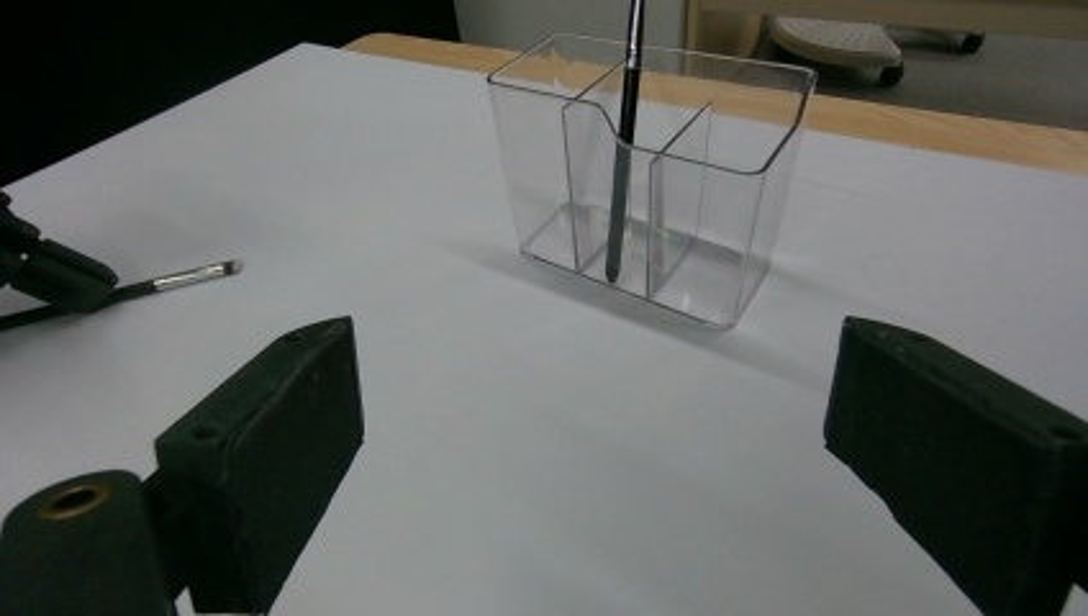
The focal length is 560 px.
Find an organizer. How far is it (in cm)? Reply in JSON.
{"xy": [712, 147], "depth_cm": 26.5}
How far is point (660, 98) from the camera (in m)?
0.27
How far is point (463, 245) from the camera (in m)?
0.33
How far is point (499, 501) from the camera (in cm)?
21.4
